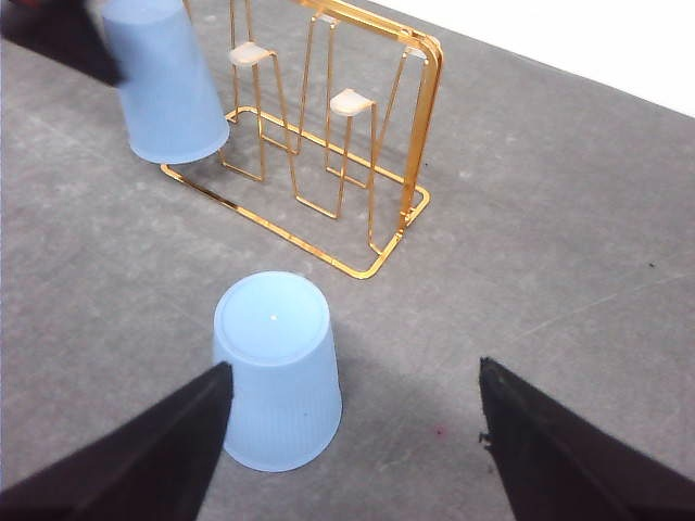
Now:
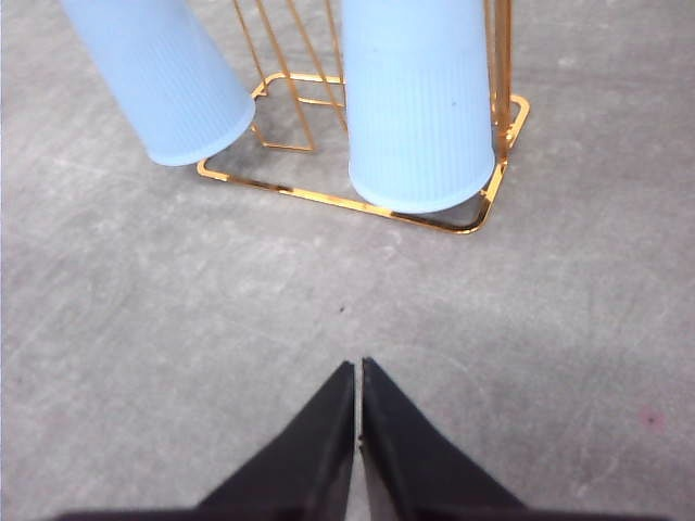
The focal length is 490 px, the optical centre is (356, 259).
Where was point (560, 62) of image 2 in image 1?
[460, 173]
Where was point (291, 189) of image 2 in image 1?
[237, 206]
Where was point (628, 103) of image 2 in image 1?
[494, 218]
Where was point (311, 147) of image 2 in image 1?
[261, 177]
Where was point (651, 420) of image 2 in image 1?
[439, 432]
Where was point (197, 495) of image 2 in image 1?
[106, 421]
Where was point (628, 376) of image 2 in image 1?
[434, 401]
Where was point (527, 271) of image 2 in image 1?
[392, 317]
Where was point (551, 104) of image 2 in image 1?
[444, 202]
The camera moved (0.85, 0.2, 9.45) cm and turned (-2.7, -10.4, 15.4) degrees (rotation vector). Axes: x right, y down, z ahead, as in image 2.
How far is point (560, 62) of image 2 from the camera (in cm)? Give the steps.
In image 1: (460, 173)
Lens distortion: small
Without the rotation = (460, 173) rotated by (2.7, 10.4, -15.4) degrees = (526, 105)
Disparity in y = 105 − 62 = 43 px
Pixels from centre = 105 − 259 = -154 px
Depth = (focal length × move down − pixels from centre × move ahead) ÷ disparity = (490 × 0.2 − (-154) × 9.45) ÷ 43 = (98 − (-1455.3)) ÷ 43 = 1553.3 ÷ 43 = 36.1 cm
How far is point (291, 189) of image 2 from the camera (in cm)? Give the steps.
In image 1: (237, 206)
Lens distortion: small
Without the rotation = (237, 206) rotated by (2.7, 10.4, -15.4) degrees = (314, 206)
Disparity in x = 314 − 291 = 23 px
Pixels from centre = 314 − 356 = -42 px
Depth = (focal length × move right − pixels from centre × move ahead) ÷ disparity = (490 × 0.85 − (-42) × 9.45) ÷ 23 = (416.5 − (-396.9)) ÷ 23 = 813.4 ÷ 23 = 35.4 cm
